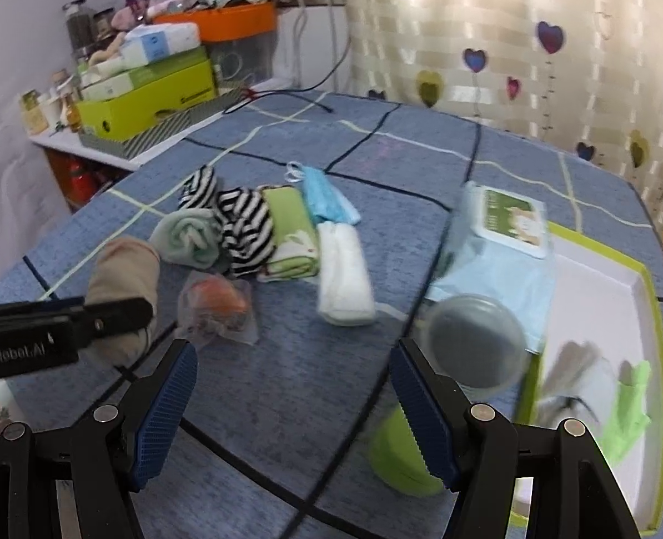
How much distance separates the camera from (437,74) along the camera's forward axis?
0.551m

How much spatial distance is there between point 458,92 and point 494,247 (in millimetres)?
468

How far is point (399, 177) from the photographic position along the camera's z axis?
40.9 cm

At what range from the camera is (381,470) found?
0.554 feet

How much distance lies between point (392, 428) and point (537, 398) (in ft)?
0.359

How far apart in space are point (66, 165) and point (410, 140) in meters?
1.033

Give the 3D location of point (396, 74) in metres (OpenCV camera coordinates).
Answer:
(0.141, -0.386, 0.600)

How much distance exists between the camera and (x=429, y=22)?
49.5cm

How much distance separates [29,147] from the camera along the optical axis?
71.8 centimetres

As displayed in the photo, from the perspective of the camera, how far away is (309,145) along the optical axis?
1.545 ft

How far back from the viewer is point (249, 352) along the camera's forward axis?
244 millimetres

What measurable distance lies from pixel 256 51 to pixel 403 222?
0.661 m

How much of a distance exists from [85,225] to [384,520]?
44.2cm

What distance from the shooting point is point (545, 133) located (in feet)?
1.892

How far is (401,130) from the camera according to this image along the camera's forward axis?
0.513 metres

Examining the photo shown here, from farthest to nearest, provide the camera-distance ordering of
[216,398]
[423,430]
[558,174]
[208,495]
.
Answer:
[558,174], [216,398], [208,495], [423,430]

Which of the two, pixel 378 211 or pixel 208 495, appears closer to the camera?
pixel 208 495

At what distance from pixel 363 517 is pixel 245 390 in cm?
11.8

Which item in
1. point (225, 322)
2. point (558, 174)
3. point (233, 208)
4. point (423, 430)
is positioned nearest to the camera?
point (423, 430)

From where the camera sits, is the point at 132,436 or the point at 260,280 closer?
the point at 132,436

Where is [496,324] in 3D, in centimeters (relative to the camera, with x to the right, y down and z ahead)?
(10.4, 3.5, 19.6)

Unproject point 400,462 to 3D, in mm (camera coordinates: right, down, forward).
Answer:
(35, 92, 143)

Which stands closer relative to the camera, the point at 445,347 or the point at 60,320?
the point at 60,320
